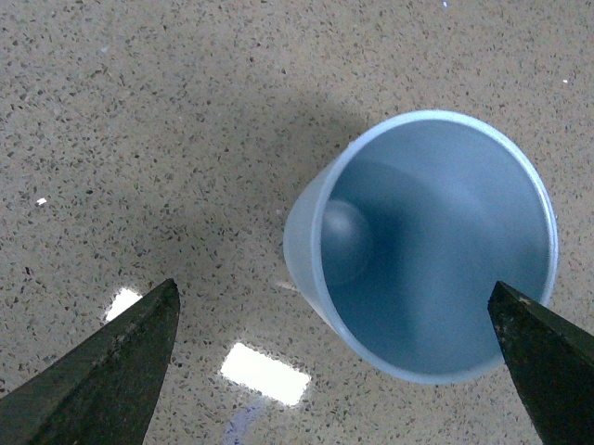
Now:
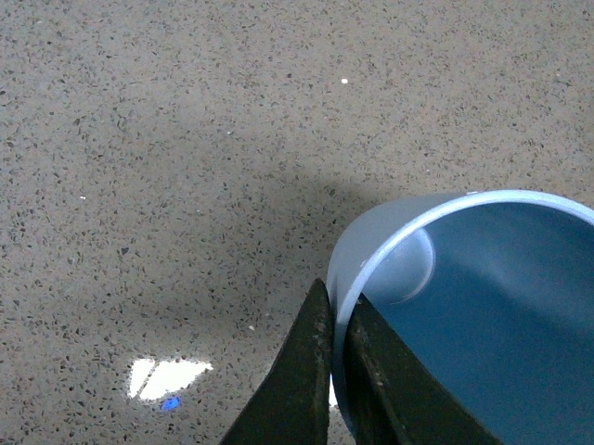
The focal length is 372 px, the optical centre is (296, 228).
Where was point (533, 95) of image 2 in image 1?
out of view
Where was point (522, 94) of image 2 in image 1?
out of view
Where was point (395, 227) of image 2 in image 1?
moved
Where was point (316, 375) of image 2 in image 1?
on the gripper
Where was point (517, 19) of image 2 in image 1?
out of view
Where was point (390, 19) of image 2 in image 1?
out of view
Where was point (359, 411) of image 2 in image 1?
on the gripper
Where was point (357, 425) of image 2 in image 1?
on the gripper
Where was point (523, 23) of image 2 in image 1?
out of view
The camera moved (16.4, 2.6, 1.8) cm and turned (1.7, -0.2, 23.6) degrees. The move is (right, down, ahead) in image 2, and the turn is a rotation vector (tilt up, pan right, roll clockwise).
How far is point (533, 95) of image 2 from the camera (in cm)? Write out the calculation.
Same point in image 1: out of view, so can't triangulate
Depth by eye ≈ 25.6 cm
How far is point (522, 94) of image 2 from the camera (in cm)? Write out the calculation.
Same point in image 1: out of view, so can't triangulate
Depth by eye ≈ 25.5 cm
